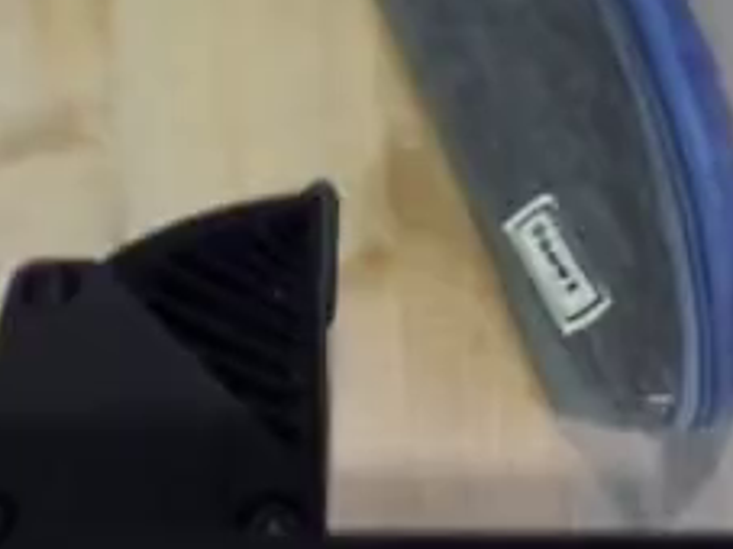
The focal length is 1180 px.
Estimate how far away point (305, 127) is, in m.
0.40
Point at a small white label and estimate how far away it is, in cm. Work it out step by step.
Position in the image: (579, 301)
Endpoints: (525, 207), (589, 323)
Apparent span = sqrt((589 - 525)^2 + (323 - 207)^2) = 132 px
True span: about 3.5 cm
Distance = focal length * true span / apparent span = 1180 * 3.5 / 132 = 31.3 cm
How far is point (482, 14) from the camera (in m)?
0.34
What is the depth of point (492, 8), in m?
0.33
